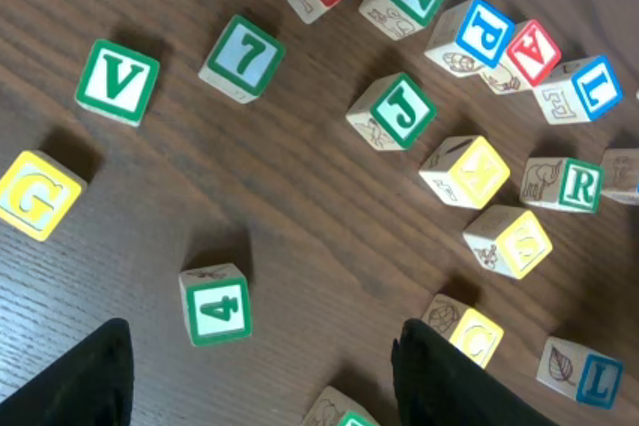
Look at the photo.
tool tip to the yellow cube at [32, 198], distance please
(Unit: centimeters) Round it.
15
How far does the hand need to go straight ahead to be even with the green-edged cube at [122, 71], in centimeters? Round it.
15
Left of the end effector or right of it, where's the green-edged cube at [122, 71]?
left
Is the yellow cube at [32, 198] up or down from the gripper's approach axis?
down
